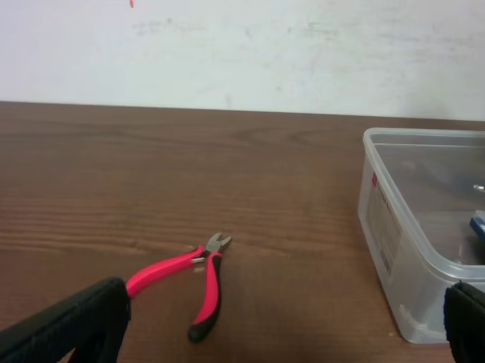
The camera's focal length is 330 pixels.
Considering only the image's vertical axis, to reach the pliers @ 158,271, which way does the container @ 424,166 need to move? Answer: down
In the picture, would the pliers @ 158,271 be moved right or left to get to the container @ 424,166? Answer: right
